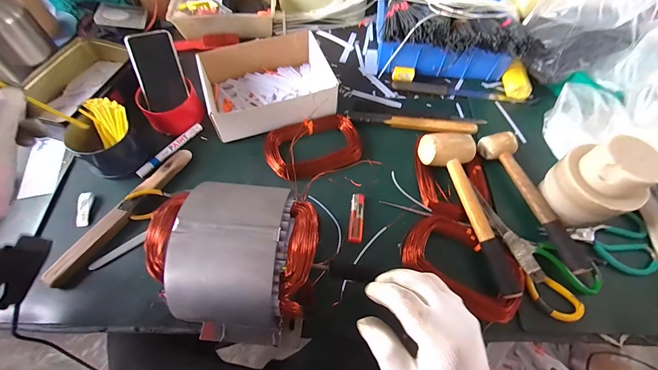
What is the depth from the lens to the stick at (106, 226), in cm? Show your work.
Opposite edges: (47, 286), (188, 150)
Actual size across the view ≈ 32.3 cm
Size in the image = √((188 - 47)² + (286 - 150)²) = 196 px
Focal length ≈ 300 px
Depth = focal length · actual size / size in the image = 300 · 32.3 / 196 = 49.4 cm
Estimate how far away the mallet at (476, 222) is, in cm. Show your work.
Opposite edges: (423, 136), (521, 294)
Actual size across the view ≈ 30.5 cm
Size in the image = √((521 - 423)² + (294 - 136)²) = 186 px
Depth = focal length · actual size / size in the image = 300 · 30.5 / 186 = 49.2 cm
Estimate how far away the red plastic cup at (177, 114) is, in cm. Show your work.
Opposite edges: (139, 87), (165, 134)
Actual size across the view ≈ 10.3 cm
Size in the image = √((165 - 139)² + (134 - 87)²) = 54 px
Depth = focal length · actual size / size in the image = 300 · 10.3 / 54 = 57.2 cm
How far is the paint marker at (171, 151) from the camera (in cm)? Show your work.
Opposite edges: (138, 176), (201, 124)
Actual size across the view ≈ 15.2 cm
Size in the image = √((201 - 138)² + (176 - 124)²) = 82 px
Depth = focal length · actual size / size in the image = 300 · 15.2 / 82 = 55.6 cm
